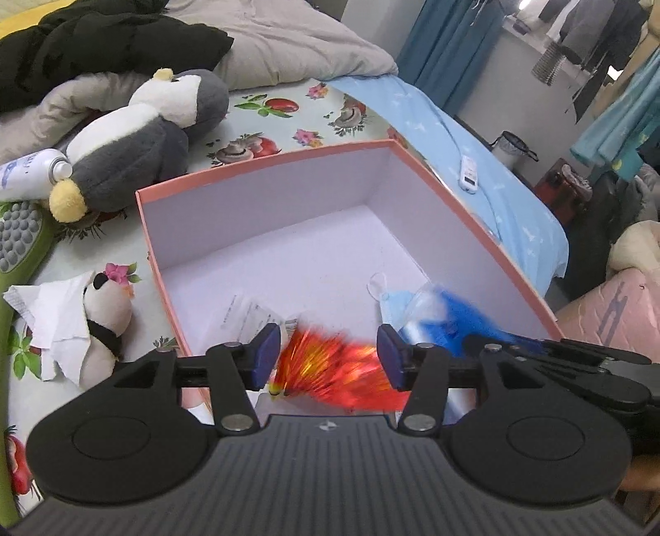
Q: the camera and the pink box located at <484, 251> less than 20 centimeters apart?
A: no
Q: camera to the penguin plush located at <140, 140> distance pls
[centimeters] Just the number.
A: 28.7
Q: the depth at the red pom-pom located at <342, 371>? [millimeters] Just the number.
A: 270
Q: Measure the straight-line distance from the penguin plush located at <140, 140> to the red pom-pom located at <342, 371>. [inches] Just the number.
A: 13.0
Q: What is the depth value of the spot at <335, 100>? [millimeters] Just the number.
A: 597
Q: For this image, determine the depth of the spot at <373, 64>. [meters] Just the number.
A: 0.780
